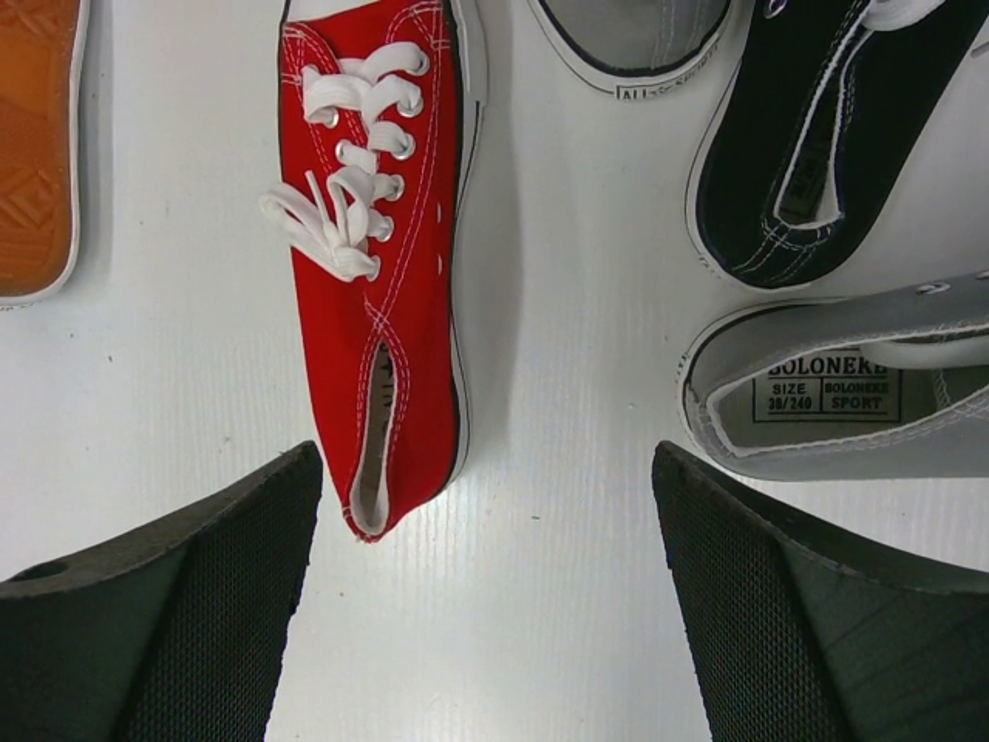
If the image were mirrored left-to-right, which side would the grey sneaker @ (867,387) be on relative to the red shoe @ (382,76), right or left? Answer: Left.
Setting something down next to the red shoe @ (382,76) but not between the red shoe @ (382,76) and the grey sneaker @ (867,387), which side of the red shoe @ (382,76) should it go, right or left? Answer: Left.
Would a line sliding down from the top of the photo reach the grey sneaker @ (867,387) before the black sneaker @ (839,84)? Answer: No.
